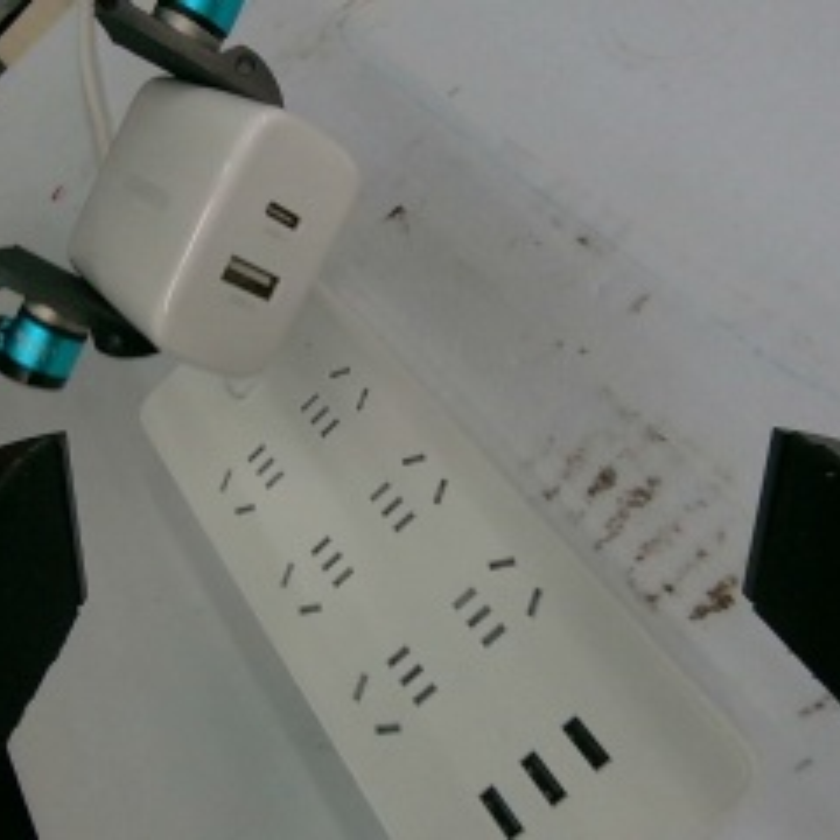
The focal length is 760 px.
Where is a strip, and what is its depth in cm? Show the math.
Position in the image: (432, 614)
Edge pixels: (316, 717), (538, 514)
Span in the image = sqrt((538 - 316)^2 + (717 - 514)^2) = 301 px
Real span ≈ 8.6 cm
Distance from the camera = focal length * real span / span in the image = 760 * 8.6 / 301 = 21.7 cm
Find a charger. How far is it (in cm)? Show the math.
Position in the image: (211, 218)
Edge pixels: (150, 337), (266, 106)
Span in the image = sqrt((266 - 150)^2 + (337 - 106)^2) = 258 px
Real span ≈ 4.3 cm
Distance from the camera = focal length * real span / span in the image = 760 * 4.3 / 258 = 12.7 cm
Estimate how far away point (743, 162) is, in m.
0.25
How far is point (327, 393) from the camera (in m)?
0.25
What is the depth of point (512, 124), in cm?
29.1
